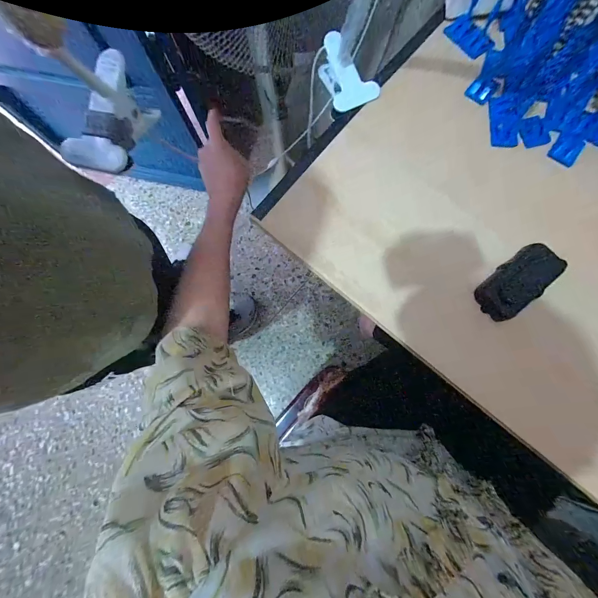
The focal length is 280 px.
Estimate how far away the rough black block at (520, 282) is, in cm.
34.3
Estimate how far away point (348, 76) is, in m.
0.379
